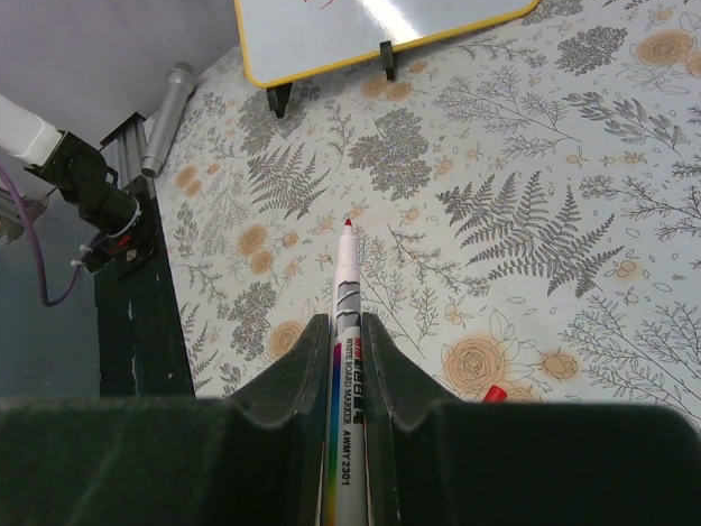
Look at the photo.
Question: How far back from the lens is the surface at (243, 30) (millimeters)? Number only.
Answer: 549

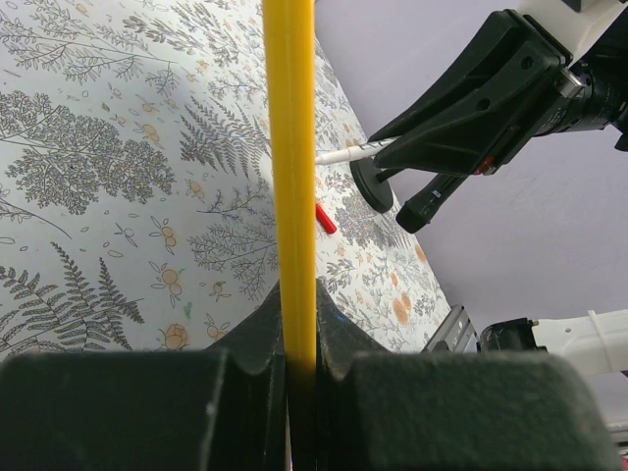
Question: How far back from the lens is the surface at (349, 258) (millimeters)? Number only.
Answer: 506

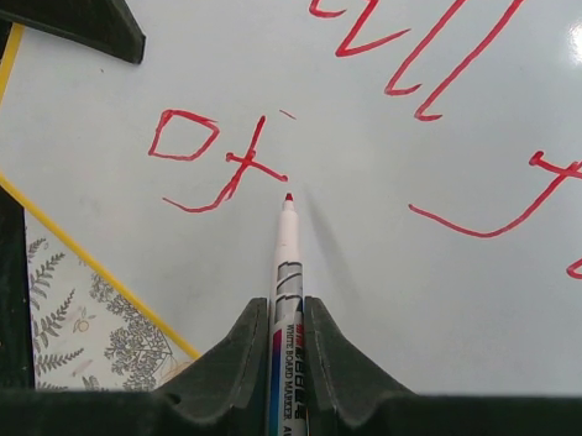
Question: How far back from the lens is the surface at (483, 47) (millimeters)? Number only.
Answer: 175

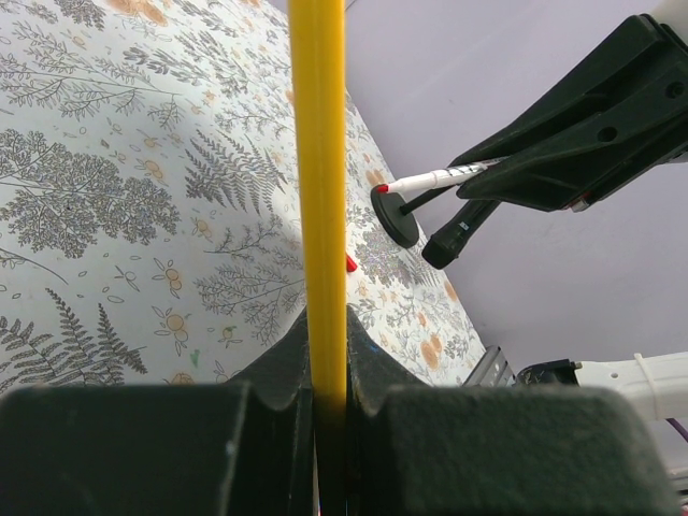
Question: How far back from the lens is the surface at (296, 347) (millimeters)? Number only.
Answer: 100

